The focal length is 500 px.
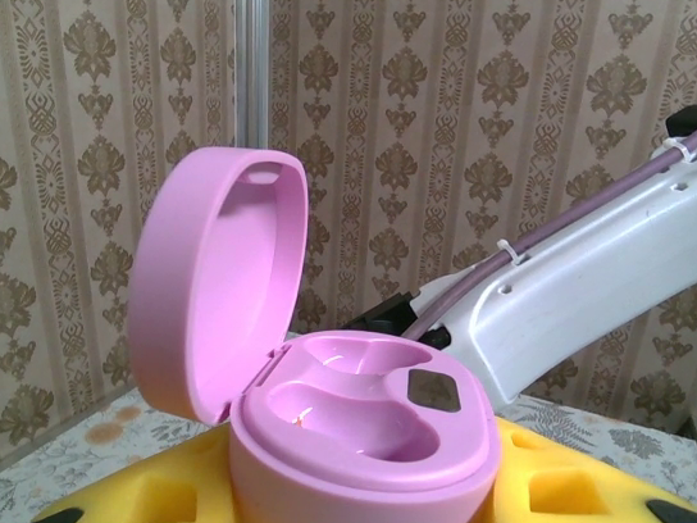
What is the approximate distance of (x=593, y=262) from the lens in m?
0.23

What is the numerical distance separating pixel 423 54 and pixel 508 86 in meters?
0.13

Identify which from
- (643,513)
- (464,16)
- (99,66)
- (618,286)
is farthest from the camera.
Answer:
(464,16)

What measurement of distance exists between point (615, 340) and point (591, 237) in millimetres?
552

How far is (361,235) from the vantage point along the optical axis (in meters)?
0.83

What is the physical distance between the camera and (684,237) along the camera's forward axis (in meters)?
0.23

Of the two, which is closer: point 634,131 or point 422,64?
point 634,131

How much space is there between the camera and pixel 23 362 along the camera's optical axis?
56.7cm

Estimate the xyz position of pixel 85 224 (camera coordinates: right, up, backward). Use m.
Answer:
(-0.322, 0.045, -0.610)

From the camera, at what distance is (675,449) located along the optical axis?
61.6 centimetres

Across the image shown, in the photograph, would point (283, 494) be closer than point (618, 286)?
Yes

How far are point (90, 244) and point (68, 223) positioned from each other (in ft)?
0.13

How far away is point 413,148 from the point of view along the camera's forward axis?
755mm

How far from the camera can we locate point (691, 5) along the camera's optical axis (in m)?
0.57

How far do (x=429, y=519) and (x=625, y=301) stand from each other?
21.9 cm

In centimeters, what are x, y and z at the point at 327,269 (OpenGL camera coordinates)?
(-3.7, -1.5, -87.8)

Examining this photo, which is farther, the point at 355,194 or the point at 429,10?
the point at 355,194

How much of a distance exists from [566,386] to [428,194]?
1.182ft

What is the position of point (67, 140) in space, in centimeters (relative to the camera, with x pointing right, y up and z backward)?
(-32.2, 13.8, -57.1)

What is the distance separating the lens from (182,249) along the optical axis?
0.07 metres

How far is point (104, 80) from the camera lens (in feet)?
1.97

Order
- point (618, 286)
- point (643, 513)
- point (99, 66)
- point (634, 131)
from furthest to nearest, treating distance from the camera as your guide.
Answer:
point (634, 131), point (99, 66), point (618, 286), point (643, 513)
